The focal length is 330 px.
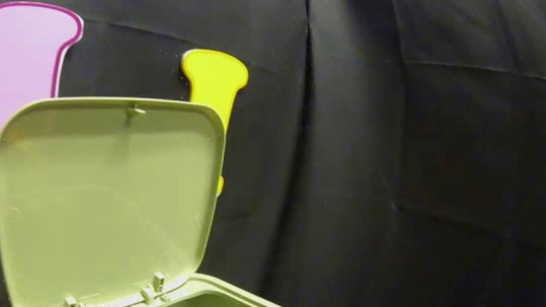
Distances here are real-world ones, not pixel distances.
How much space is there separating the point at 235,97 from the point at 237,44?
4.40 inches

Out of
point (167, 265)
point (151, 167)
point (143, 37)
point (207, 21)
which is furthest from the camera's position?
point (207, 21)

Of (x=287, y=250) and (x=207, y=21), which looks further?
(x=287, y=250)

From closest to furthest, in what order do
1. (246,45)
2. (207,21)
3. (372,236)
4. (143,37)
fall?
(143,37) → (207,21) → (246,45) → (372,236)

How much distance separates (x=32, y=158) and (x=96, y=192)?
0.05 meters

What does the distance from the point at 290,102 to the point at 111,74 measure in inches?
17.07

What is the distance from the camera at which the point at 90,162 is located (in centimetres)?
18.0

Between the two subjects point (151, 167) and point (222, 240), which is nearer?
point (151, 167)

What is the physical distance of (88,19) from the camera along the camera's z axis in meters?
0.32

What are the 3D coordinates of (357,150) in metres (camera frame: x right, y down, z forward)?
(0.218, -0.013, 0.813)

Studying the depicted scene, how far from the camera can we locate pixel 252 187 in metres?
0.66

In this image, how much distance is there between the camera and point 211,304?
0.28m

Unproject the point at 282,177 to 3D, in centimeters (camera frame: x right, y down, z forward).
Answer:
(2.2, 6.1, 74.7)

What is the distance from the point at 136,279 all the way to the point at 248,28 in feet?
1.72

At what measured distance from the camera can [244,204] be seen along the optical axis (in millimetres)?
651

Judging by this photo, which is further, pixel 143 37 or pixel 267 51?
pixel 267 51

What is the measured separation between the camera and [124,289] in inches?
8.84

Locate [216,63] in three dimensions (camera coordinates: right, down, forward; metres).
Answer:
(-0.084, -0.170, 0.520)

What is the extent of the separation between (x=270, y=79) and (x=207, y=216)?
0.45m

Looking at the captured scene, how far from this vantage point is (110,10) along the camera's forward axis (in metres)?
0.35

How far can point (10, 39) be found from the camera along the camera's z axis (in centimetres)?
24.4

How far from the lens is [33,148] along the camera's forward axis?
14.7cm

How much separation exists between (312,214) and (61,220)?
698mm
